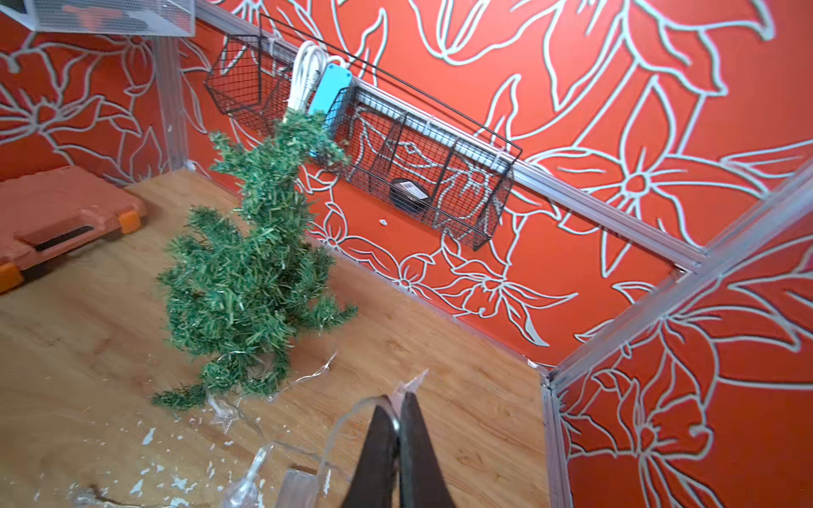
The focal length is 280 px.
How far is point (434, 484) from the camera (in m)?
0.061
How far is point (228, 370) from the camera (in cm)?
33.6
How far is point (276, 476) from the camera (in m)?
0.408
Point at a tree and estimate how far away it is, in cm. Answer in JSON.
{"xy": [244, 282], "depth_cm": 28.9}
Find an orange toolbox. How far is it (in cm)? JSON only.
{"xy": [60, 207], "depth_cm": 52.3}
